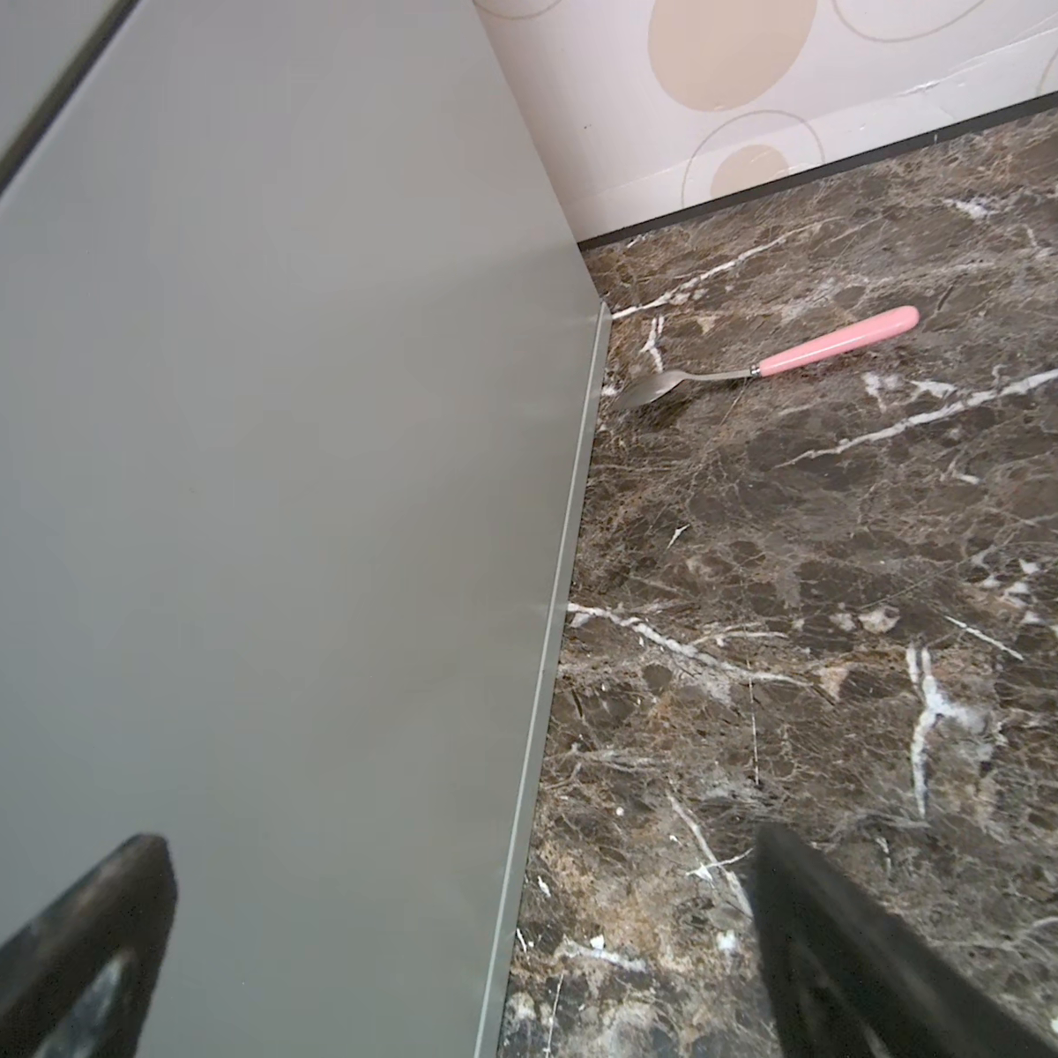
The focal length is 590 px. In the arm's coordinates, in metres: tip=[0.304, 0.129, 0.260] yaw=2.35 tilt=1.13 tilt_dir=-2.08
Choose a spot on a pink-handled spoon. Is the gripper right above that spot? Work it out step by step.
Pink-handled spoon: pixel (805, 353)
Where the gripper would land: (729, 911)
Offset right in the image ~ 0.113 m
Offset up in the image ~ 0.271 m
Image right, in the arm's axes = (cos(yaw), sin(yaw)) = (cos(2.35), sin(2.35)) = (-0.703, 0.711)
Image up, in the arm's axes = (-sin(yaw), cos(yaw)) = (-0.711, -0.703)
Move = offset right * image right + offset up * image up = 0.113 * (-0.703, 0.711) + 0.271 * (-0.711, -0.703) = (-0.272, -0.110) m
New position = tip + move = (0.304, 0.129) + (-0.272, -0.110) = (0.032, 0.019) m
Length of the move = sqrt((-0.272)**2 + (-0.110)**2) = 0.293 m
Lined up (within 0.02 m)? 0.293 >= 0.02, so no
